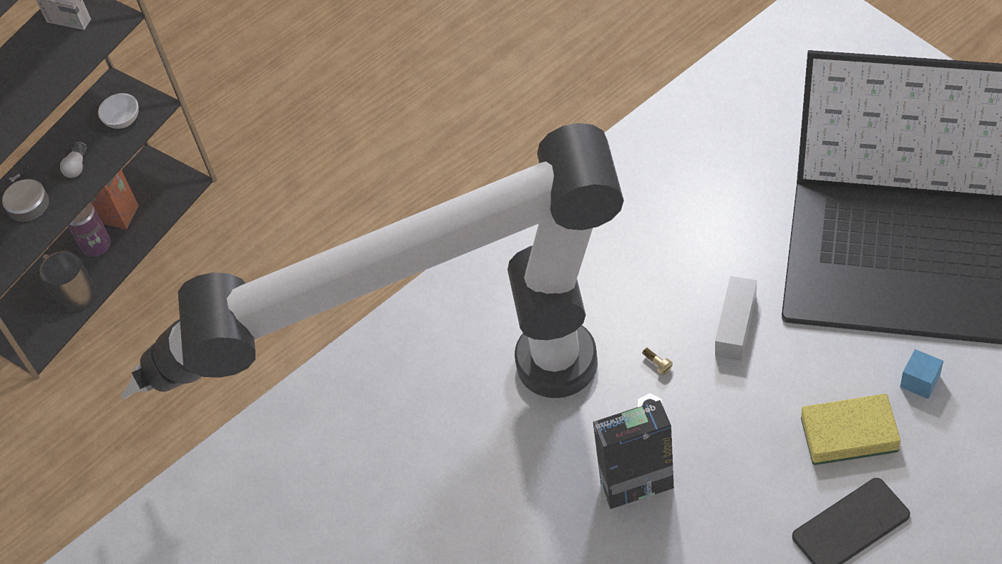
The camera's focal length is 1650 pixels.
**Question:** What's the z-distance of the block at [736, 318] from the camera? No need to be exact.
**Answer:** 2.2m

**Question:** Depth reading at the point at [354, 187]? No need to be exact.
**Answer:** 3.5m

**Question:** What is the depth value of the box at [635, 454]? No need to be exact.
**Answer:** 2.0m

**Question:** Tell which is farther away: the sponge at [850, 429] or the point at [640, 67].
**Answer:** The point at [640, 67]

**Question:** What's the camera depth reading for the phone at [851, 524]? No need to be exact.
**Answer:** 2.1m

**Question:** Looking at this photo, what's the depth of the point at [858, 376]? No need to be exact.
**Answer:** 2.2m

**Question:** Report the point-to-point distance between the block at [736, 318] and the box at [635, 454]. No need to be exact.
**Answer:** 0.3m

